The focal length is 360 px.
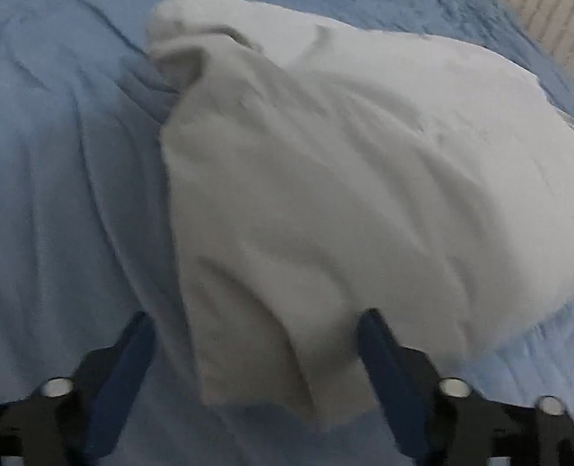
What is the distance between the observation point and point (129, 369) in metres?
0.08

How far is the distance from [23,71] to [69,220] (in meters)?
0.28

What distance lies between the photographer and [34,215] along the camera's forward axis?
9.49 inches

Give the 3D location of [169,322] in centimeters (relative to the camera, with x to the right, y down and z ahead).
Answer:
(-7.6, 5.9, 22.6)

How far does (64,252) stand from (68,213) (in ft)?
0.12

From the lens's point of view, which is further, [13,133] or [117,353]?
[13,133]

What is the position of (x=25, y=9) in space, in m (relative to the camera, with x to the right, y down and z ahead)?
(-0.469, -0.416, 0.445)

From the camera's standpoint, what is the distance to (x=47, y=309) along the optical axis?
20.2cm

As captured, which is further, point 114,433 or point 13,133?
point 13,133

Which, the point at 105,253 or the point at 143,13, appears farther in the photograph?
the point at 143,13

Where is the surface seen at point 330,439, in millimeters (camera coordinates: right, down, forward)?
(30, 132, 206)

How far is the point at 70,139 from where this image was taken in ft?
0.98

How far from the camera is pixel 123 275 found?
0.24 m

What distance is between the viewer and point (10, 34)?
38.9 centimetres

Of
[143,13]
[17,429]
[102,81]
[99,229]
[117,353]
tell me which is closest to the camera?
[17,429]

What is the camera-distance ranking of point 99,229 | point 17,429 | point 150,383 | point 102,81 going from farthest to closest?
1. point 102,81
2. point 99,229
3. point 150,383
4. point 17,429

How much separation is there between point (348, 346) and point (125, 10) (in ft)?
2.12

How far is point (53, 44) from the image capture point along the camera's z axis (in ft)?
1.31

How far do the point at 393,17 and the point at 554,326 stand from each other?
87.0 centimetres

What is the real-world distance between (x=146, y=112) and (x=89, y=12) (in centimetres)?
34.9

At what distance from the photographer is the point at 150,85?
1.268ft

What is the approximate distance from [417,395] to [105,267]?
0.745 feet

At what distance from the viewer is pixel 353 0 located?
2.819ft
